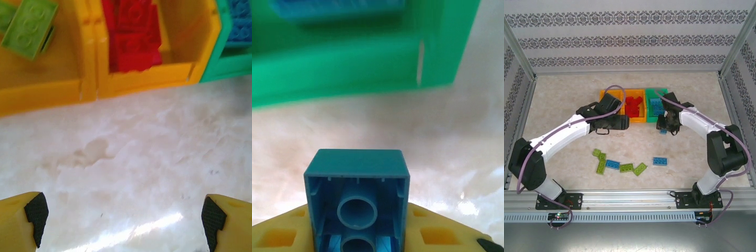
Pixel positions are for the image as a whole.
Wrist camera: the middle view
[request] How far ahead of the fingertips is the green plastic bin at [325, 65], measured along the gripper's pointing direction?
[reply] 0.024 meters.
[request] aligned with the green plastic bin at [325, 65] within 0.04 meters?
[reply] Nope.
